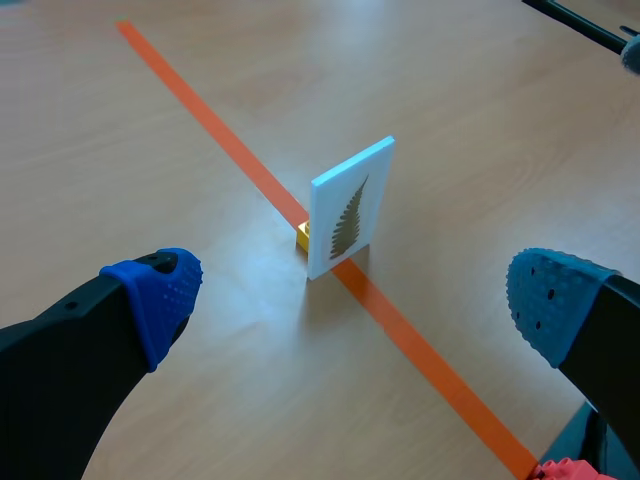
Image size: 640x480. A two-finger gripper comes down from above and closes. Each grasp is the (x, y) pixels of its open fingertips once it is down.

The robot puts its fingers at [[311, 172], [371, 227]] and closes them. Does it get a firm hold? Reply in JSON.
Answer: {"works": true}

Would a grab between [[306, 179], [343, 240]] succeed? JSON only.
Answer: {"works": true}

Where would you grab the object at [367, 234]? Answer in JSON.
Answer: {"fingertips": [[321, 168], [378, 221]]}

